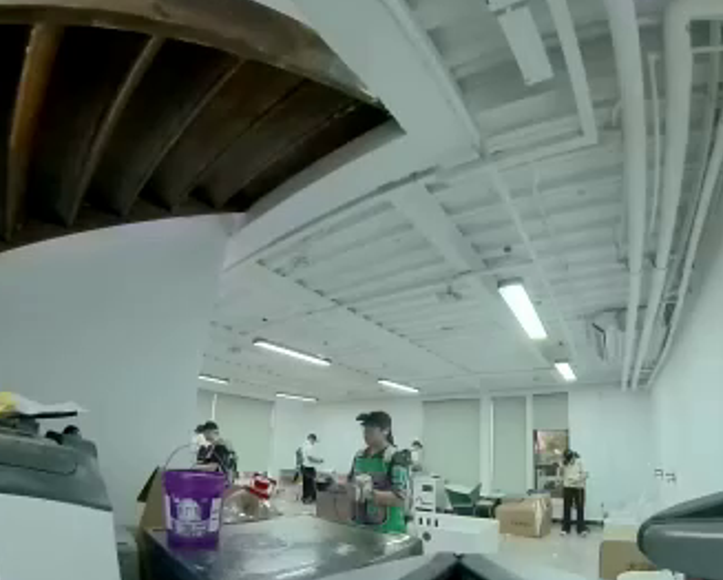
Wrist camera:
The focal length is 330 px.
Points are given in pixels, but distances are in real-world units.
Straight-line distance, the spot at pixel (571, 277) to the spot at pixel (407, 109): 2.09 metres.
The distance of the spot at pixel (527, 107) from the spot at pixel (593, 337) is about 2.94 metres.
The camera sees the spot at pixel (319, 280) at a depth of 3.26 metres.
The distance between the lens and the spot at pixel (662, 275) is 1.66 metres.
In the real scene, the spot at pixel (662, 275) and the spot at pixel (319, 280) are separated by 2.78 metres, point to point.
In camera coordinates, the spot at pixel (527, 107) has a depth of 1.44 metres.
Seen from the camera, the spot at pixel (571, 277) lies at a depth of 2.56 metres.
